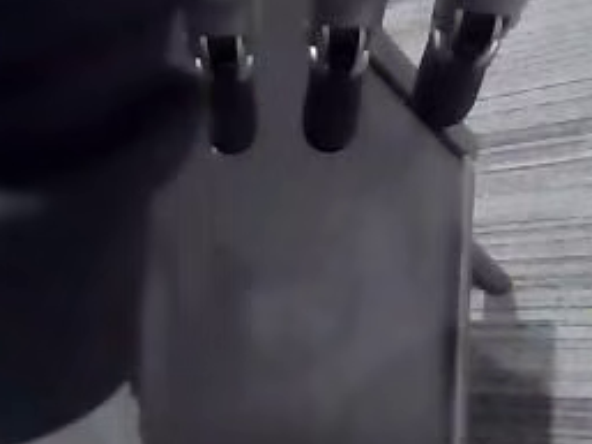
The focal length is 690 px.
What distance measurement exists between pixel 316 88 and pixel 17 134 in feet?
0.407

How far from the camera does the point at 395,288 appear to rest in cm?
33.2

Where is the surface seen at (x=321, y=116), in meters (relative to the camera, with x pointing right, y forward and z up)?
(0.006, 0.176, 0.025)

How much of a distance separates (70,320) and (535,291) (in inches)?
26.30

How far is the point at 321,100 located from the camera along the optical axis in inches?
6.75

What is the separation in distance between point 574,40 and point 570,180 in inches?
5.53

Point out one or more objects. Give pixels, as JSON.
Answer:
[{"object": "dark cabinet", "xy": [296, 429]}]

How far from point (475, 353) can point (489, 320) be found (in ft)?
0.111

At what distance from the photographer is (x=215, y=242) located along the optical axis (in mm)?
216

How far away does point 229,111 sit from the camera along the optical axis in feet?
0.573

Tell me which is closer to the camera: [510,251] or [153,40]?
[153,40]

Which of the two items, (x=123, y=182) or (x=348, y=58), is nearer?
(x=123, y=182)

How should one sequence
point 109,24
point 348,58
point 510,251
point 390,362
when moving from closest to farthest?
point 109,24 < point 348,58 < point 390,362 < point 510,251

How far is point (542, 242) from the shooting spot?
2.260 ft

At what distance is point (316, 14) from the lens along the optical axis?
14.5 cm

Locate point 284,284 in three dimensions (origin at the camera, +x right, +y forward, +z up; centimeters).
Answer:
(-0.4, 24.9, -2.2)

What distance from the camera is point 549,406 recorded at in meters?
0.641

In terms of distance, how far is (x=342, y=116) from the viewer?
0.175 metres
